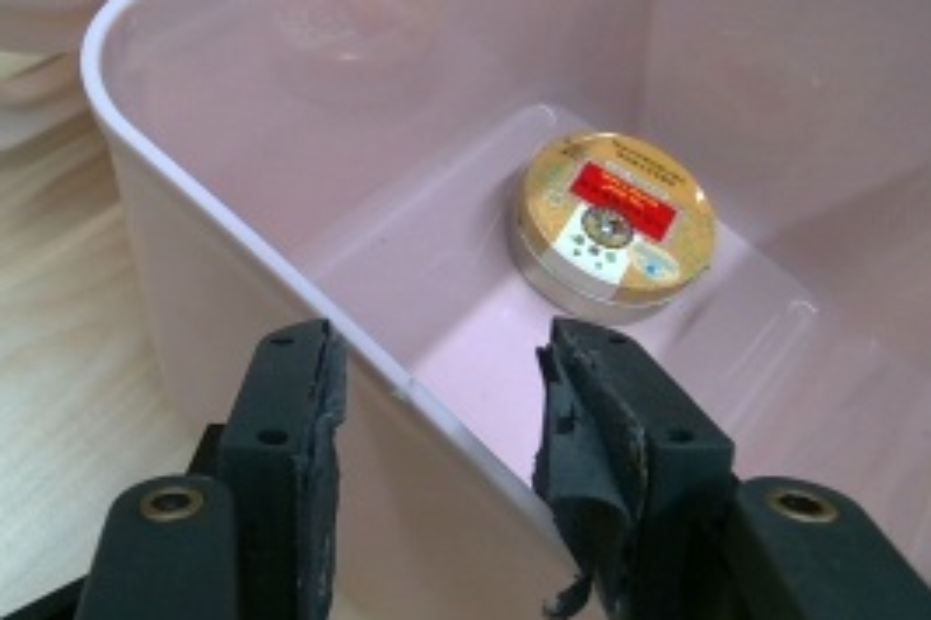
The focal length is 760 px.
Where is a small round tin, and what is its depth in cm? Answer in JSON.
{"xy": [617, 225], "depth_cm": 26.3}
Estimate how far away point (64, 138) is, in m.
0.274
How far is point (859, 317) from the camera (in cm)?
27.0
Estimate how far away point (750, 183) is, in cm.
28.3
